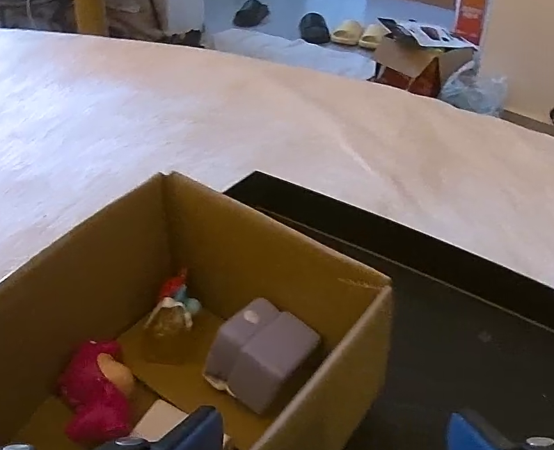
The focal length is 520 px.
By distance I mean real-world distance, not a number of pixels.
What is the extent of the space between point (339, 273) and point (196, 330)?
0.348ft

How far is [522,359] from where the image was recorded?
0.29 metres

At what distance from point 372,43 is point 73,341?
165.9 cm

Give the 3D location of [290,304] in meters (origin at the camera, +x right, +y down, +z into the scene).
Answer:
(0.007, 0.040, 0.261)

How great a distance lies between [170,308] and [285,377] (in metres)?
0.08

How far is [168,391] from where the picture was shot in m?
0.27

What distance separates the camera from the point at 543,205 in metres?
0.41

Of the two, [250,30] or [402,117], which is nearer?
[402,117]

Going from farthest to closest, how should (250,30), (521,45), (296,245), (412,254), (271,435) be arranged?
(250,30) > (521,45) > (412,254) > (296,245) > (271,435)

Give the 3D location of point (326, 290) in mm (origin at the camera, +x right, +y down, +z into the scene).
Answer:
(23, 31, 242)

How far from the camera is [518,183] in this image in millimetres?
436

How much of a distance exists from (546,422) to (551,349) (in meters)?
0.06

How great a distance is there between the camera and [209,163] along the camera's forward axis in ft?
1.52

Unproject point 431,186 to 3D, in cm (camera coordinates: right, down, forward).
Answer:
(13.2, -3.5, 43.4)

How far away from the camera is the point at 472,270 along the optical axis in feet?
1.07

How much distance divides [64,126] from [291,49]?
1.28 meters

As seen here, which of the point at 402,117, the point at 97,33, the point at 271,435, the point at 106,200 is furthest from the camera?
the point at 97,33

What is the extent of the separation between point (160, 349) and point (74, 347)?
0.160 ft

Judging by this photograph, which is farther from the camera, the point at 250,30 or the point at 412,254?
the point at 250,30

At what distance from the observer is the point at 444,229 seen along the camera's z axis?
39.1 cm

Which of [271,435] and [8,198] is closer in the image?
[271,435]

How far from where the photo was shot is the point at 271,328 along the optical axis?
254mm

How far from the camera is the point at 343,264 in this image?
229mm
